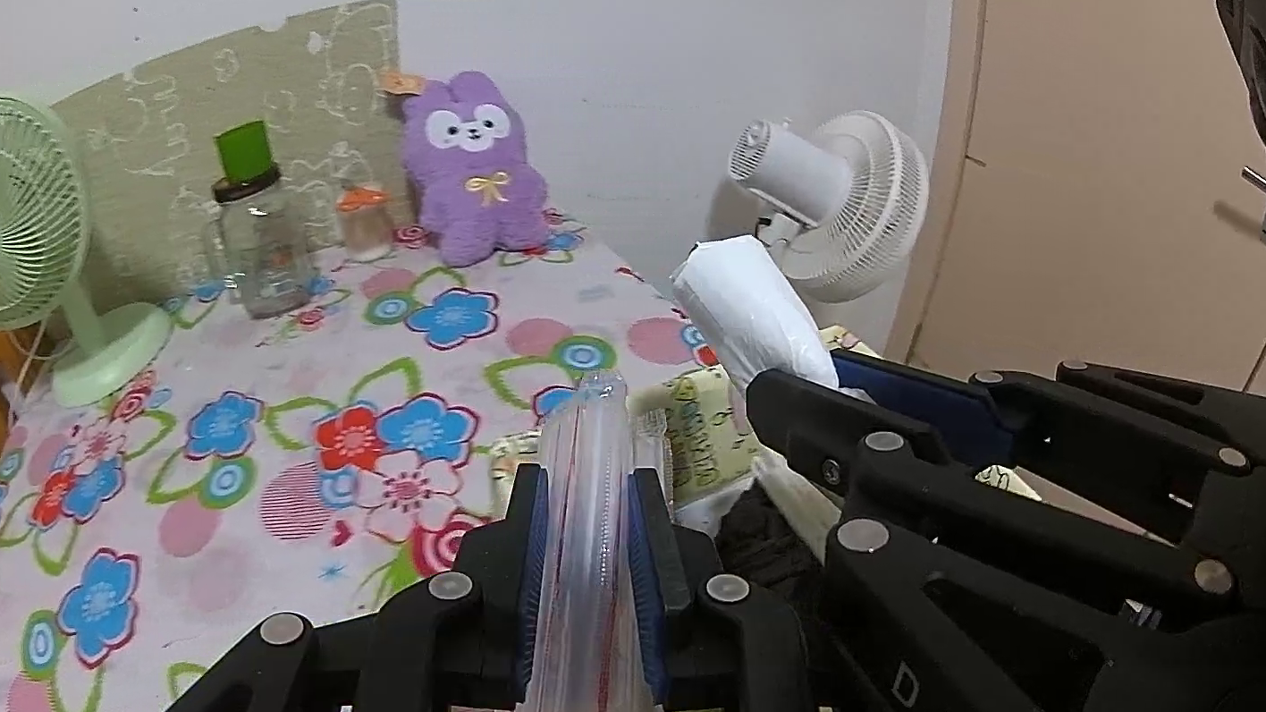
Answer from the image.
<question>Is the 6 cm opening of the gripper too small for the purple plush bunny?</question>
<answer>yep</answer>
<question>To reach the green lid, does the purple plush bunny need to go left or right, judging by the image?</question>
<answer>left</answer>
